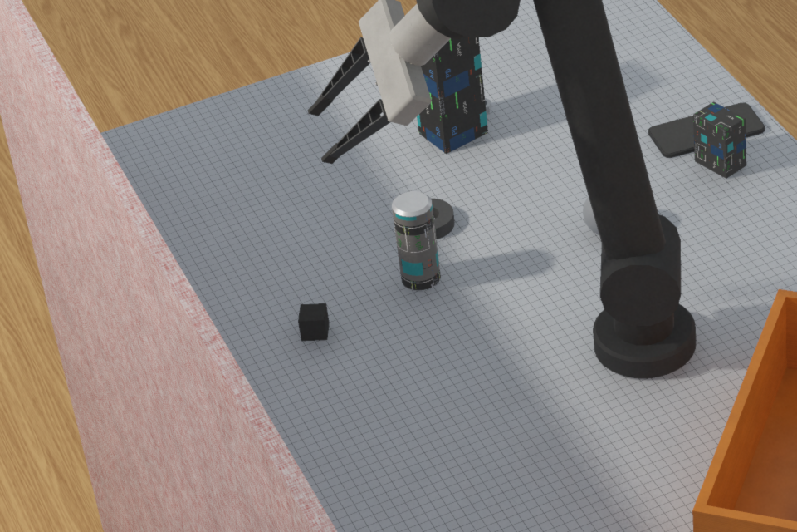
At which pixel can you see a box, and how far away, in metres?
(720, 140), 3.447 metres

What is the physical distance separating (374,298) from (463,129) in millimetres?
354

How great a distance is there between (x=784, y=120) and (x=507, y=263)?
5.338 feet

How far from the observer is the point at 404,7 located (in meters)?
5.322

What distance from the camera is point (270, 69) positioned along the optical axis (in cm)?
519.1

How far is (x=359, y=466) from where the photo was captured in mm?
3105

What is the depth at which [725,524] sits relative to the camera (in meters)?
2.813

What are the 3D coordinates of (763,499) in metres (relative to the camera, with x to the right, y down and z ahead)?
(0.434, 0.277, 2.984)

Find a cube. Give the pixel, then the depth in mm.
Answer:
[313, 322], 3281 mm

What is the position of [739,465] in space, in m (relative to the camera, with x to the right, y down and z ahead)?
(0.403, 0.235, 2.967)

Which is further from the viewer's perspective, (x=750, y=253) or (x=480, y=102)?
(x=480, y=102)

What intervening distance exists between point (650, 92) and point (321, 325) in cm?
68.5

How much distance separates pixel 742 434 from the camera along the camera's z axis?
295.9cm

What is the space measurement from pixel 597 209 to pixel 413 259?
34.8 cm

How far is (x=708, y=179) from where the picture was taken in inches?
137.14

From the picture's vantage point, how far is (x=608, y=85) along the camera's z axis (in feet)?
9.640

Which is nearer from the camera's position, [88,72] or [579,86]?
[579,86]

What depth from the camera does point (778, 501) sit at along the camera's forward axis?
9.772 feet

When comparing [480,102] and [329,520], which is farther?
[480,102]
